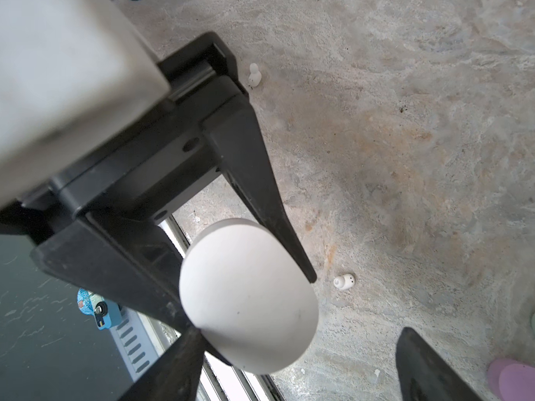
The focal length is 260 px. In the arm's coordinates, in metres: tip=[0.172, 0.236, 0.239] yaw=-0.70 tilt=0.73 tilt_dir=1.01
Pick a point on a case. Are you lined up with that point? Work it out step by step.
Case: pixel (248, 297)
Spot straight below the gripper: (292, 341)
Error right in the image ≈ -0.014 m
Error up in the image ≈ 0.015 m
Image right, in the arm's axes = (cos(yaw), sin(yaw)) = (cos(-0.70), sin(-0.70)) = (0.765, -0.644)
Image up, in the arm's axes = (-sin(yaw), cos(yaw)) = (0.644, 0.765)
Move = error right * image right + error up * image up = -0.014 * (0.765, -0.644) + 0.015 * (0.644, 0.765) = (-0.001, 0.020) m
Goal = tip + move = (0.172, 0.236) + (-0.001, 0.020) = (0.171, 0.256) m
Distance to move = sqrt((-0.001)^2 + 0.020^2) = 0.02002 m
Lined up (within 0.02 m)? 0.02002 >= 0.02, so no
